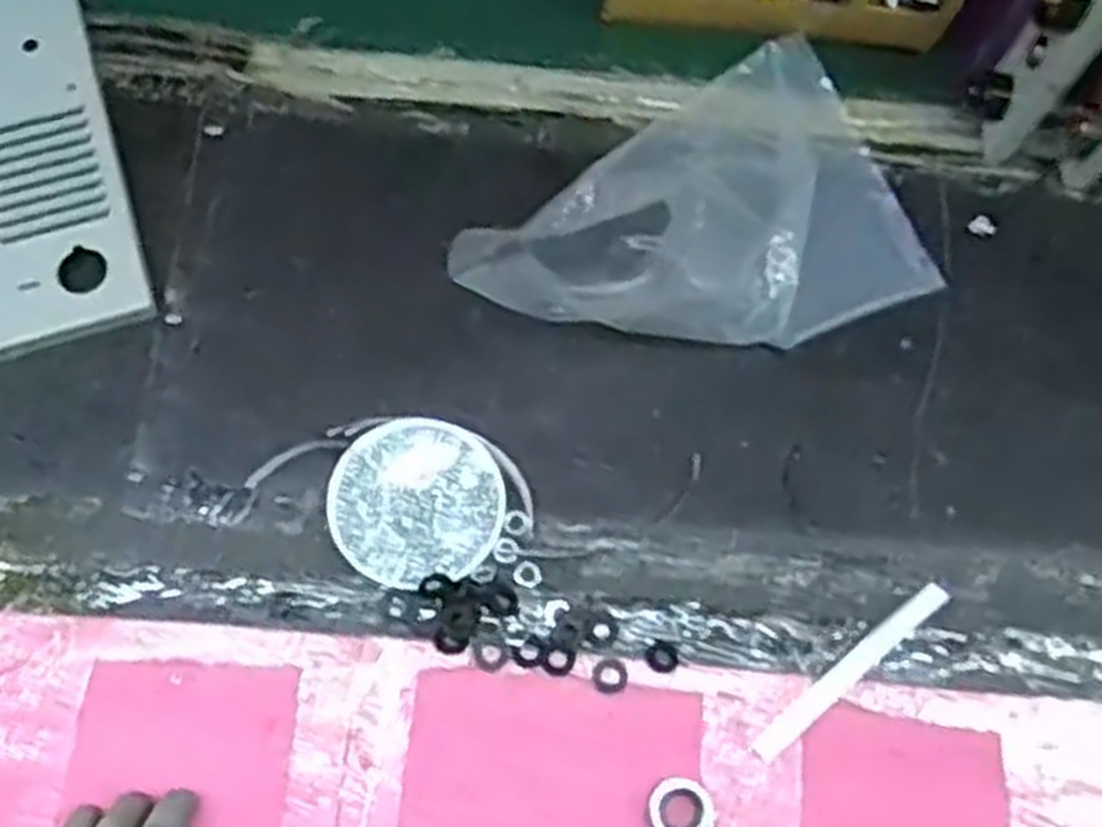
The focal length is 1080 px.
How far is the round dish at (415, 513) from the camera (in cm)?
61.8
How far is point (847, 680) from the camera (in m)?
0.594
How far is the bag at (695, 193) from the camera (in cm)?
68.6
